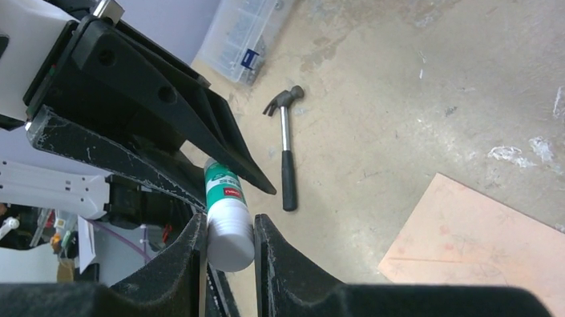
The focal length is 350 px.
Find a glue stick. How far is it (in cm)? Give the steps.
Location: (230, 220)
Opposite edges: (208, 215), (249, 214)
Size in the image = √((249 - 208)² + (215 - 214)²) = 41 px
Physical size ≈ 1.8 cm
Depth = focal length · physical size / size in the image = 350 · 1.8 / 41 = 15.4 cm
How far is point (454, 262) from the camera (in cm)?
30.3
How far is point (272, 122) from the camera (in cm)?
51.3
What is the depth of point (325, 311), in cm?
4.3
